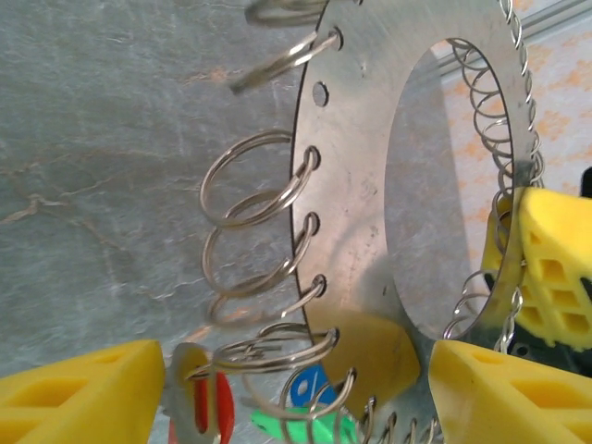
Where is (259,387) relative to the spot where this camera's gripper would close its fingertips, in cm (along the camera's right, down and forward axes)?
(-2.2, 7.3, 14.4)

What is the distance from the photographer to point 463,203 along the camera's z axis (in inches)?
28.85

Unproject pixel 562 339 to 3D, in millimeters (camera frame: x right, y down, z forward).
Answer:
(115, 50, 153)

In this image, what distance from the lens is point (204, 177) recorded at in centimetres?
23.6

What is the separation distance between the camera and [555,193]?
0.144 m

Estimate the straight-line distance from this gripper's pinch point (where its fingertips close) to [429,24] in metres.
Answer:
0.093

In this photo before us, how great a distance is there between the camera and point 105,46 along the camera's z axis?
20.2cm

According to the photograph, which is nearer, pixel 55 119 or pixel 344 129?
pixel 344 129

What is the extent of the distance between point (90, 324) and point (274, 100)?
22.1 cm

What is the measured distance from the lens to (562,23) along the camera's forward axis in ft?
2.153

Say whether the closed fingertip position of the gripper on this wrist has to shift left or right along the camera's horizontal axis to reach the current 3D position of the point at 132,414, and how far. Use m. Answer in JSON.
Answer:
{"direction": "left", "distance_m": 0.036}

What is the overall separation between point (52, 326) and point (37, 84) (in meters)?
0.113

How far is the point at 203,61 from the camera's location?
0.835 ft

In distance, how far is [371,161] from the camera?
0.284 ft

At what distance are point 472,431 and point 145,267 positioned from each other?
169mm

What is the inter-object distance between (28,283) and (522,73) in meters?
0.215

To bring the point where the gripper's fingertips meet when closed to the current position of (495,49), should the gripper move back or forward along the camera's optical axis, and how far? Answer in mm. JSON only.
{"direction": "forward", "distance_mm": 25}

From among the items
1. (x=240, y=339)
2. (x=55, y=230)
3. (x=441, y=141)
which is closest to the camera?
(x=55, y=230)

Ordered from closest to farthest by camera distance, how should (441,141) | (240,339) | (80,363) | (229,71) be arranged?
(80,363) < (240,339) < (229,71) < (441,141)

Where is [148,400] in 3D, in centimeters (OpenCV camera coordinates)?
(-3.4, 4.3, 8.6)

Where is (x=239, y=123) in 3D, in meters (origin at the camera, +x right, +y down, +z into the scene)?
(-0.039, -0.074, 0.270)

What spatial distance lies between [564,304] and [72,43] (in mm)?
262

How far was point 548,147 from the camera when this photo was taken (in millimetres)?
651

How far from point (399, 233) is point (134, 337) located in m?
0.338

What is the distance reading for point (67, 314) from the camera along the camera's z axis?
0.535 ft

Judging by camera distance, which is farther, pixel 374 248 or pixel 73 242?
pixel 73 242

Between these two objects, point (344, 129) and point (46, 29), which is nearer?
point (344, 129)
